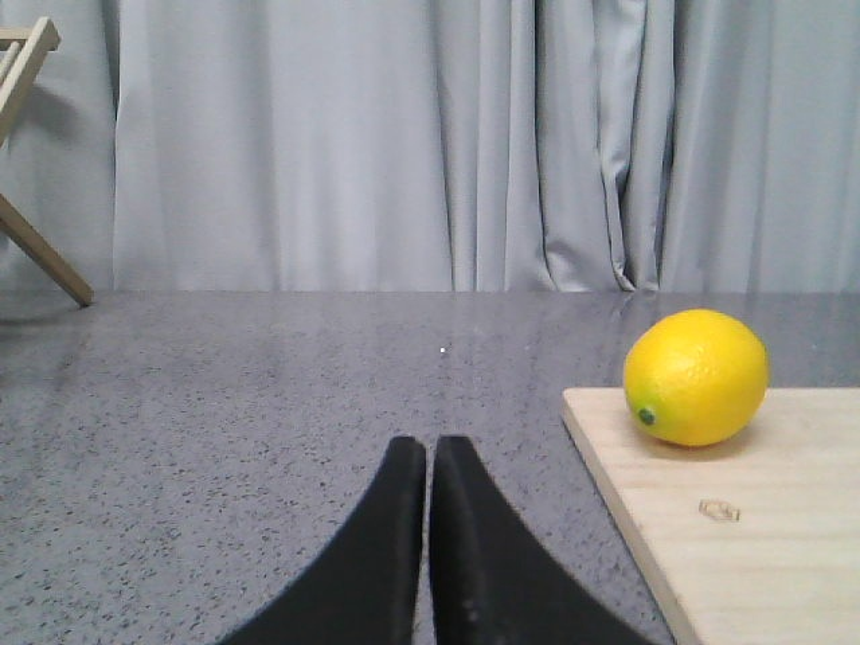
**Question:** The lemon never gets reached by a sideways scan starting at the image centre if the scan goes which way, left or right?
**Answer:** left

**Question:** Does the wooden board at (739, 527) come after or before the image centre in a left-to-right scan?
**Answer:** after

